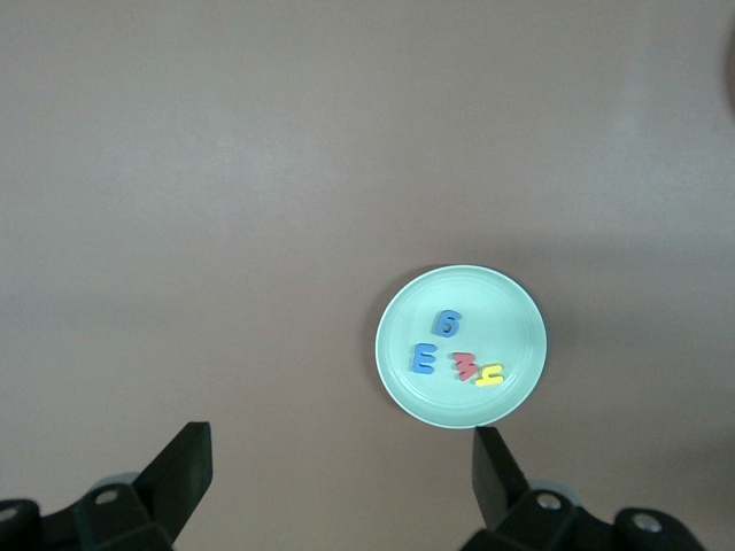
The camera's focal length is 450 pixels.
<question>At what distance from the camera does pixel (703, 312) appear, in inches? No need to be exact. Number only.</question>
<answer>21</answer>
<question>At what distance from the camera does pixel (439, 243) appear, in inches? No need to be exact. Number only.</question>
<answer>21</answer>
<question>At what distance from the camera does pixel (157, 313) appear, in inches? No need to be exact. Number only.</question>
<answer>22</answer>
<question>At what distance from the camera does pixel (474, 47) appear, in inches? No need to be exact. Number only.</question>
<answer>19</answer>
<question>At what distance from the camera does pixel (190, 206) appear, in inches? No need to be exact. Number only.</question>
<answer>21</answer>
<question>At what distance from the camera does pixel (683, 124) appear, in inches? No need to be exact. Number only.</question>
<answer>20</answer>
